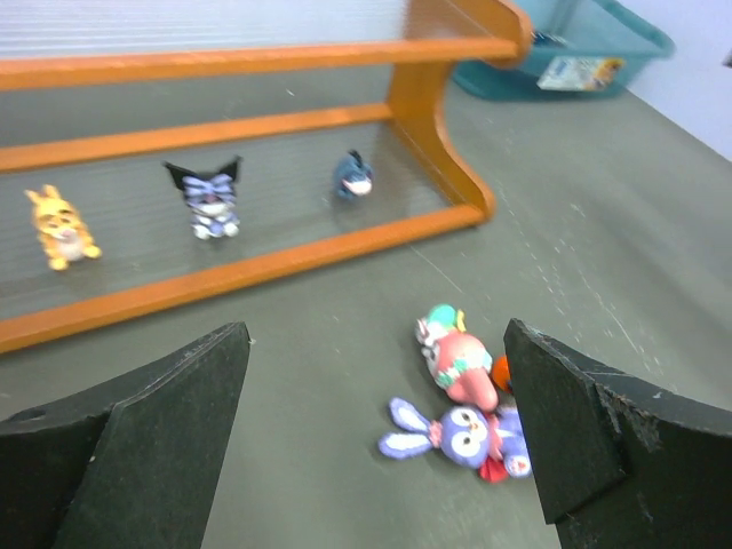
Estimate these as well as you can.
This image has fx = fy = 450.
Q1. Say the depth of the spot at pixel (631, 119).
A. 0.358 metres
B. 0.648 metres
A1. B. 0.648 metres

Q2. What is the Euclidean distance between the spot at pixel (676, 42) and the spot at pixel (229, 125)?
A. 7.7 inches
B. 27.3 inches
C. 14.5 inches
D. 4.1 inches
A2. B. 27.3 inches

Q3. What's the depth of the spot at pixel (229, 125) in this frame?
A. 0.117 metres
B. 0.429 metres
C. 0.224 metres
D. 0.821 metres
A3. B. 0.429 metres

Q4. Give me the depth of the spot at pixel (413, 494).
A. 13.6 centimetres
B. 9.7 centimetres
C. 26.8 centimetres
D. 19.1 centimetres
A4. C. 26.8 centimetres

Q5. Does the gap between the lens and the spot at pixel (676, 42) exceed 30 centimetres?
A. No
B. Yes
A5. B. Yes

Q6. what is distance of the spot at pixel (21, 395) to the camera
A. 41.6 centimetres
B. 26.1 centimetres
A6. B. 26.1 centimetres

